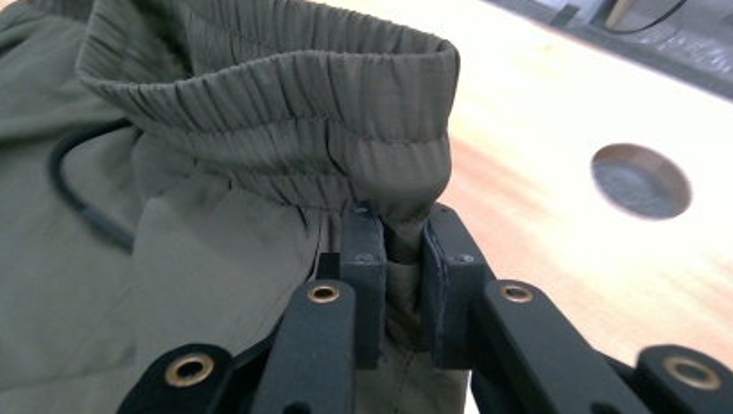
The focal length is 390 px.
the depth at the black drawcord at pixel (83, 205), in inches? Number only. 8.0
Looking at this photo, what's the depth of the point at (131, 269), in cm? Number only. 17.5
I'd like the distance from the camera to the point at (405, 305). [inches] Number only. 4.0
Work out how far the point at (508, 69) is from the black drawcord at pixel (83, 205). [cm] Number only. 26.0
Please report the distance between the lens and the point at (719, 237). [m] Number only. 0.186
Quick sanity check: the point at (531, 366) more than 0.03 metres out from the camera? Yes.
